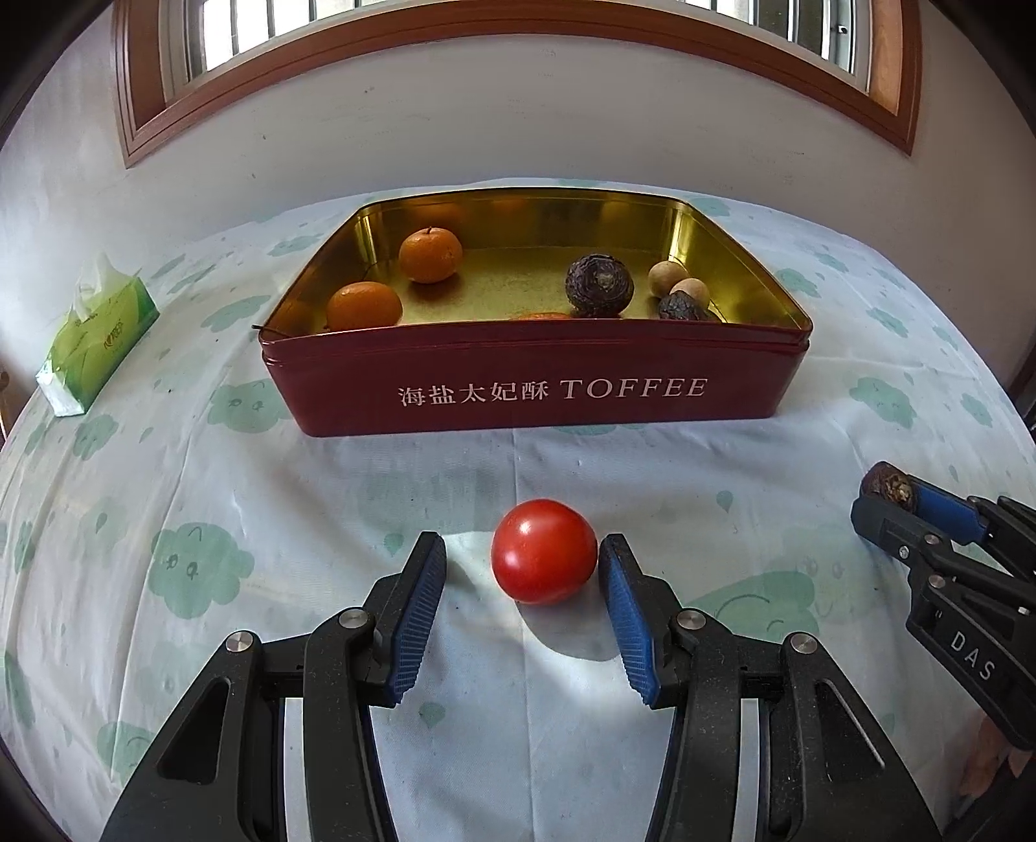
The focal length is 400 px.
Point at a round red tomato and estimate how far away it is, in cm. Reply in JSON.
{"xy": [544, 545], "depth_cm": 10.4}
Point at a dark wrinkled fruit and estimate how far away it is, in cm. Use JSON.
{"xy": [599, 285], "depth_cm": 19.9}
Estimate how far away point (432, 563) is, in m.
0.108
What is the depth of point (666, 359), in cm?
13.8
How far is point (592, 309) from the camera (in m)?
0.202
